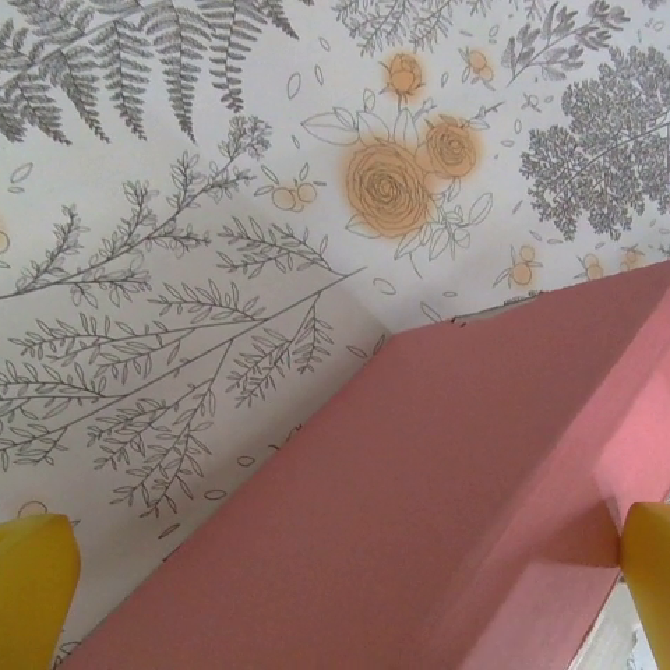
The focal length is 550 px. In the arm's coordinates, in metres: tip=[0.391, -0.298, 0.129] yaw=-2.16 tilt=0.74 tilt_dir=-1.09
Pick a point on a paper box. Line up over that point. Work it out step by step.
Paper box: pixel (434, 522)
Where the gripper would land: (249, 495)
Error right in the image ≈ 0.014 m
Error up in the image ≈ 0.002 m
Image right, in the arm's axes = (cos(yaw), sin(yaw)) = (cos(-2.16), sin(-2.16)) = (-0.556, -0.831)
Image up, in the arm's axes = (-sin(yaw), cos(yaw)) = (0.831, -0.556)
Move = error right × image right + error up × image up = 0.014 × (-0.556, -0.831) + 0.002 × (0.831, -0.556) = (-0.006, -0.013) m
Goal = tip + move = (0.391, -0.298) + (-0.006, -0.013) = (0.385, -0.311) m
Length of the move = √((-0.006)² + (-0.013)²) = 0.014 m
Lined up to begin with (within 0.02 m)? 0.014 < 0.02, so yes
